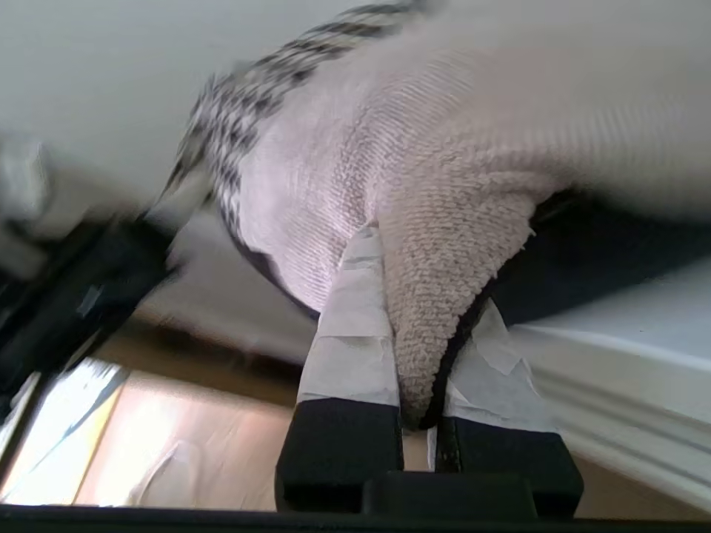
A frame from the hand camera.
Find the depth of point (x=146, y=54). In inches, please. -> 19.9 inches
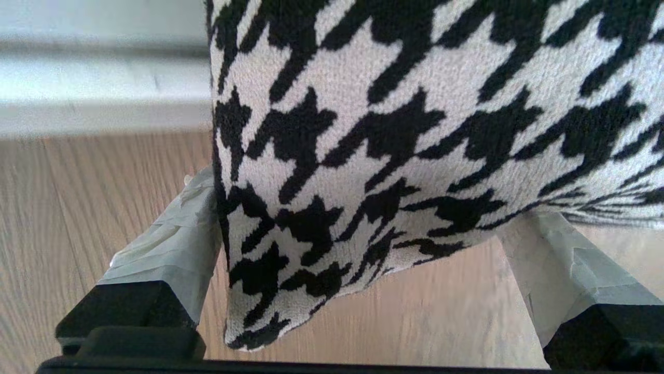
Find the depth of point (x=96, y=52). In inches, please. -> 7.7 inches
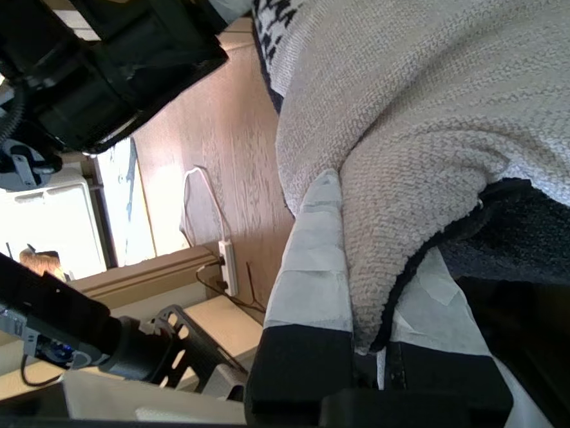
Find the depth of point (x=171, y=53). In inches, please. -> 13.3 inches
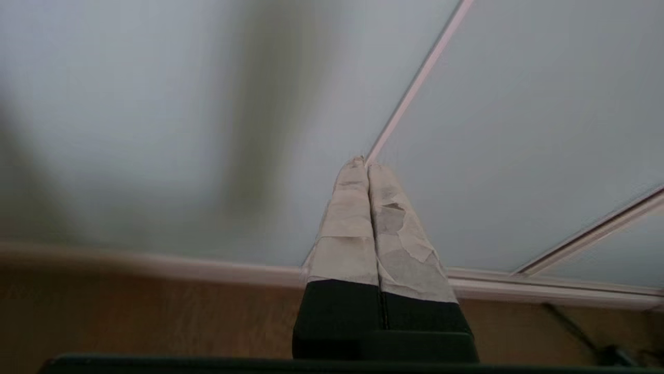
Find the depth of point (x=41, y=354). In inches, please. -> 26.0 inches
